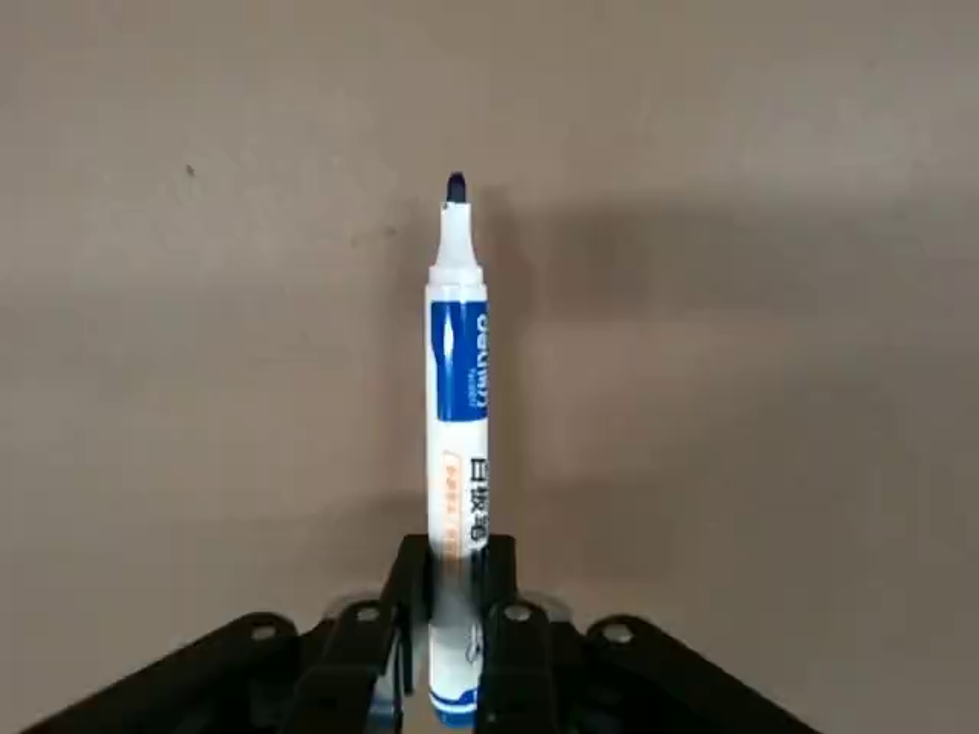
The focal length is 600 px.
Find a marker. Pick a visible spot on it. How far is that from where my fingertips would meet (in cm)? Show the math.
Where the fingertips would meet: pixel (460, 568), depth ≈ 15.6 cm
Marker: pixel (458, 444), depth ≈ 13.7 cm
Ahead = object depth - fingertip depth = 13.7 - 15.6 = -1.9 cm
Right of the fingertips ≈ 0.0 cm
Down from the fingertips ≈ -3.5 cm
Straight-line distance = sqrt(ahead^2 + right^2 + down^2) = sqrt((-1.9)^2 + 0.0^2 + (-3.5)^2) = 4.0 cm
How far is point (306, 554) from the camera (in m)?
0.185
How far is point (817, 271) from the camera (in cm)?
16.5
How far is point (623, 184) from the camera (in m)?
0.161
